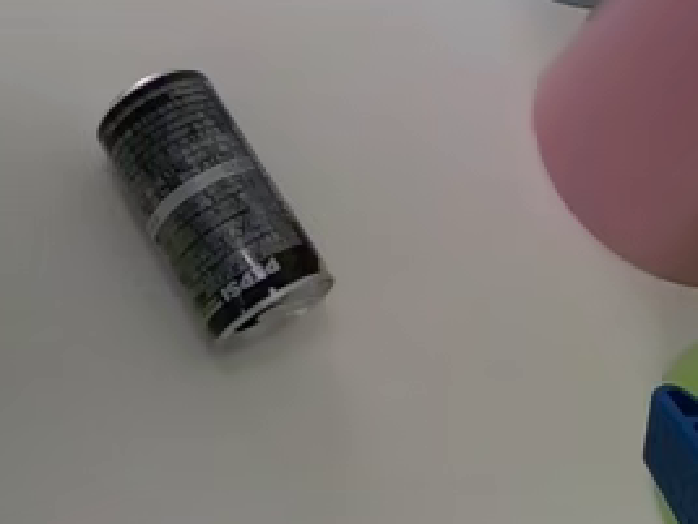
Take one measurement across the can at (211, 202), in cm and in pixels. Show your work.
True size ≈ 5.2 cm
Edges: (148, 241), (264, 171)
Apparent size = √((264 - 148)² + (241 - 171)²) = 135 px
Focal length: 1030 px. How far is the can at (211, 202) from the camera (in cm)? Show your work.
Distance = focal length × true size / apparent size = 1030 × 5.2 / 135 = 39.7 cm
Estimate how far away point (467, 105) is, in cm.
51.3
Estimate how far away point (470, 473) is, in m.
0.40
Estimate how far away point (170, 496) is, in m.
0.36
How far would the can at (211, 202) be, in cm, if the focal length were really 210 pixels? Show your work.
Distance = focal length × true size / apparent size = 210 × 5.2 / 135 = 8.1 cm
